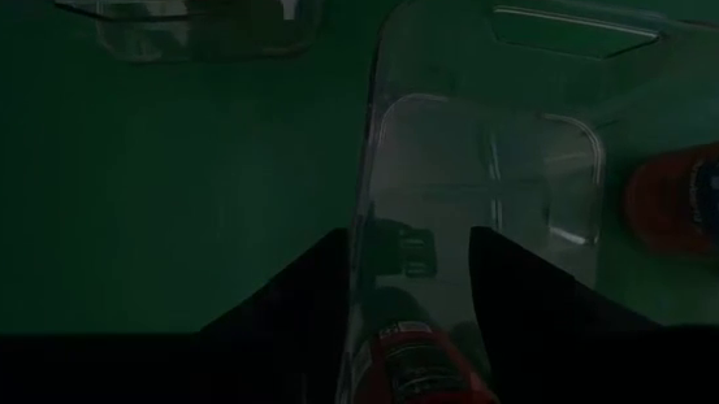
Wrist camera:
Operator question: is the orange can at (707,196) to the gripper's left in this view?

No.

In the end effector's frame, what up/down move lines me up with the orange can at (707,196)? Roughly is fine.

0.03 m down.

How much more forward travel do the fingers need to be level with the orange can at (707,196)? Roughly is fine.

0.10 m.

